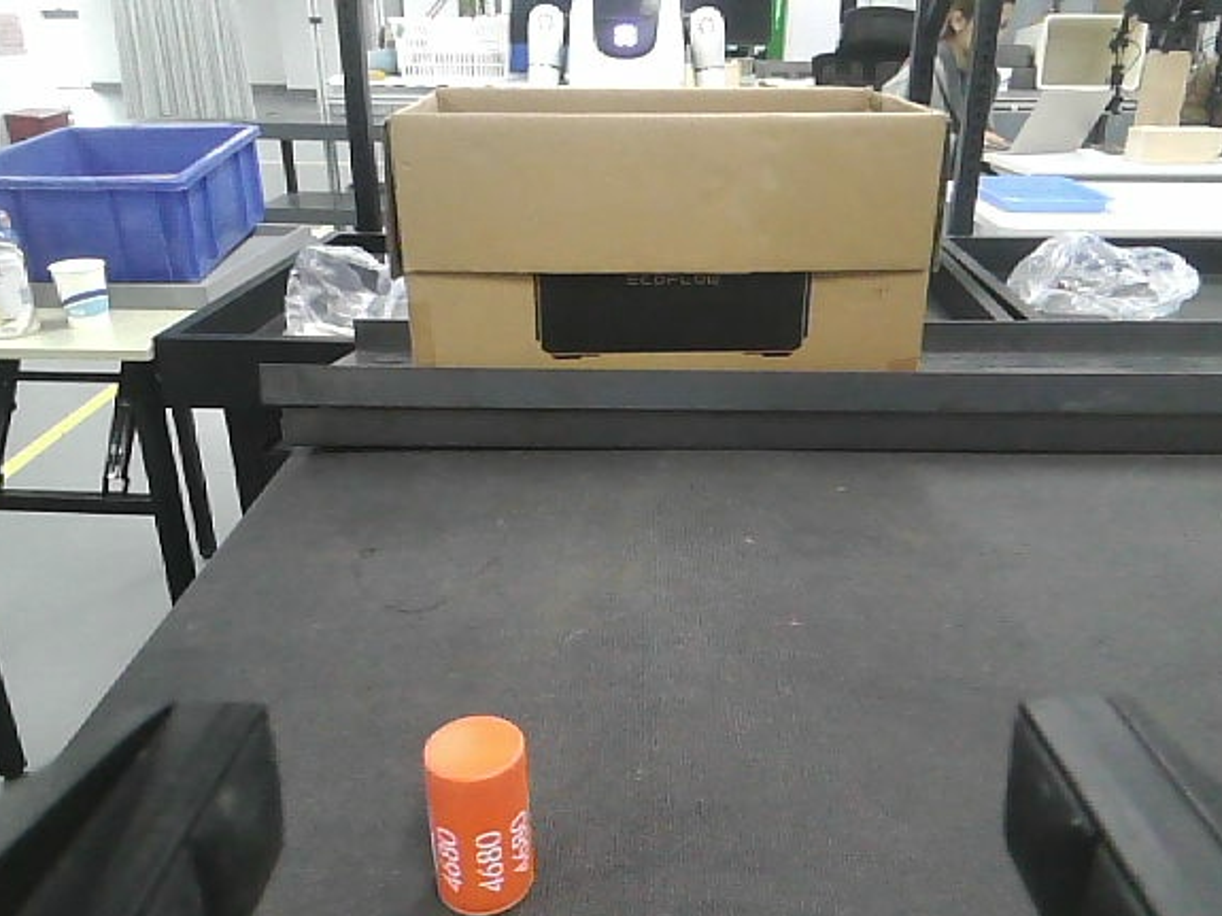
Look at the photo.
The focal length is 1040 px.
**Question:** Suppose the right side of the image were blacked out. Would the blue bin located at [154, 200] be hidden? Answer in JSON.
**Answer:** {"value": "no"}

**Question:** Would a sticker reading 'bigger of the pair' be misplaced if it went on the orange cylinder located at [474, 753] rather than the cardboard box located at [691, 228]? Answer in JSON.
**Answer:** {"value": "yes"}

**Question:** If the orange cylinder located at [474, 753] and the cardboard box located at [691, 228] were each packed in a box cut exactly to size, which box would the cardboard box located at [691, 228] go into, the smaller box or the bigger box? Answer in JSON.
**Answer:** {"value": "the bigger box"}

